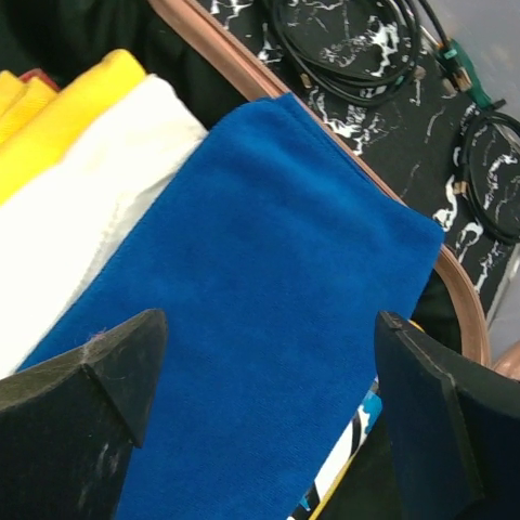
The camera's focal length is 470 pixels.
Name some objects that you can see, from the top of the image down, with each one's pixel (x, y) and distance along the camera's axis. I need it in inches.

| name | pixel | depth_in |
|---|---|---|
| coiled black cable | [366, 90] | 17.3 |
| blue cloth | [271, 259] | 9.6 |

